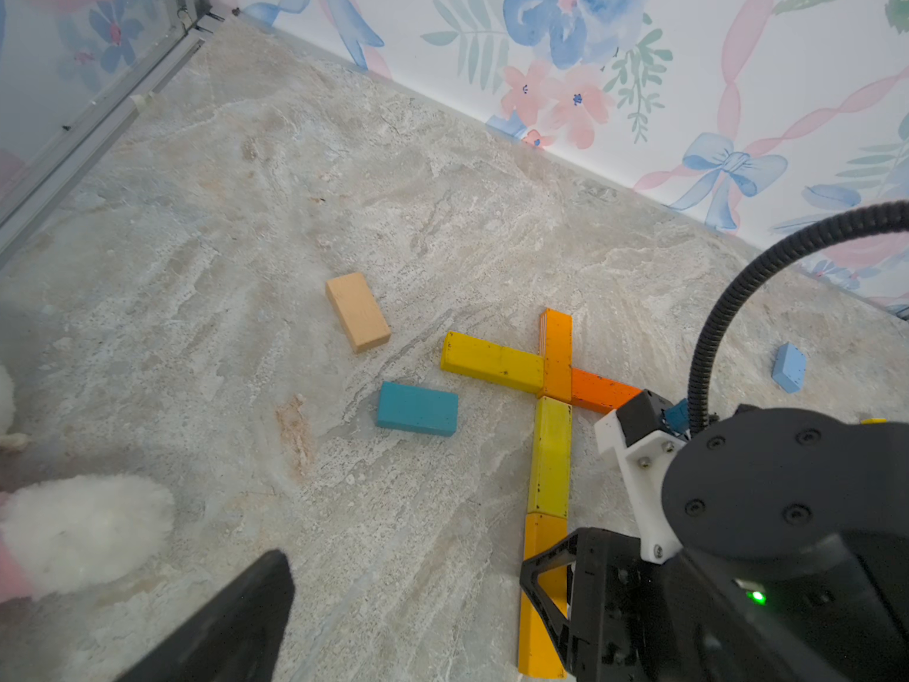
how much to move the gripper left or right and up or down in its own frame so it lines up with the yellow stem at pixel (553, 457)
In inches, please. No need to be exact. Go 2 inches to the right and 5 inches down.
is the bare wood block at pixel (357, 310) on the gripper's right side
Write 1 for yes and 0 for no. 0
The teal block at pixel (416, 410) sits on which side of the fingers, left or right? Going by the photo, left.
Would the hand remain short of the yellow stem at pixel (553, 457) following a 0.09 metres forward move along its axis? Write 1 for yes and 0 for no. 1
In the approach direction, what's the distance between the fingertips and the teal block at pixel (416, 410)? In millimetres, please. Roughly 176 millimetres.
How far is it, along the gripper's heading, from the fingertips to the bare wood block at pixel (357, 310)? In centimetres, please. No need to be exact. That'd be 22 centimetres.
